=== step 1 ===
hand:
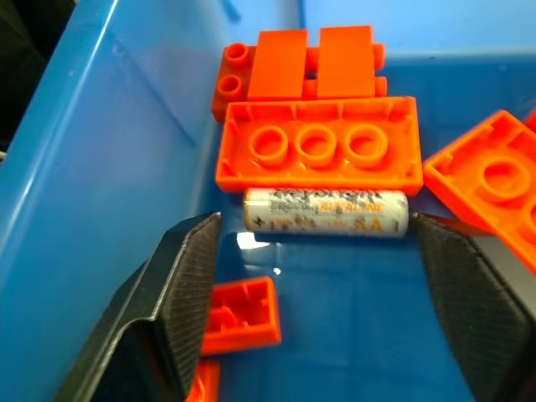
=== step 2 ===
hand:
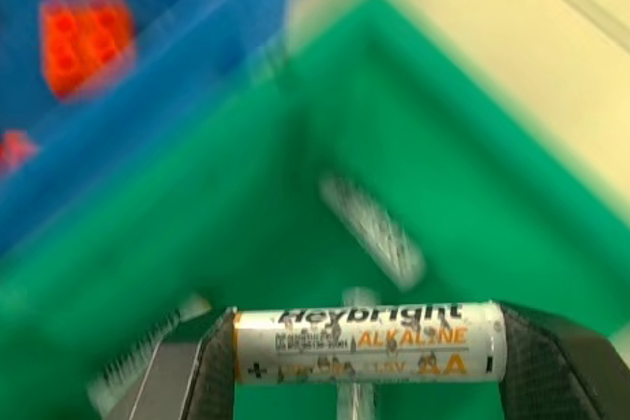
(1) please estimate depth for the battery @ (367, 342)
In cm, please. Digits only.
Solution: 9.3
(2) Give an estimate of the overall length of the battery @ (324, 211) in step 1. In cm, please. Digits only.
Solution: 5.2
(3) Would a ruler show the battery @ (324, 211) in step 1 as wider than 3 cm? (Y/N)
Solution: N.
